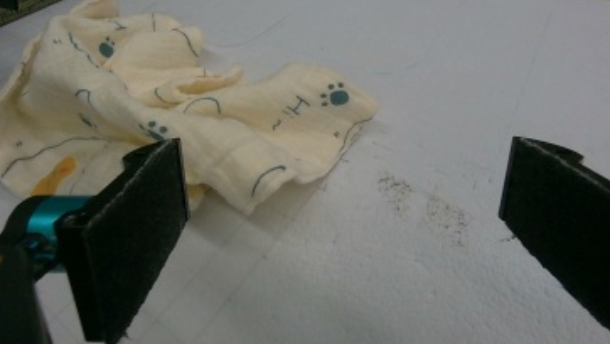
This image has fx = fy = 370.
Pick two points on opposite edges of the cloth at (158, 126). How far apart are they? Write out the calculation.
Physical span ≈ 18.6 cm
Opposite edges: (11, 78), (313, 178)
Span in pixels = √((313 − 11)² + (178 − 78)²) = 318 px
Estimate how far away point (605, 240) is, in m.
0.07
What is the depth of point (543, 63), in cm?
26.4
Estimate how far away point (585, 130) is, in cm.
21.5
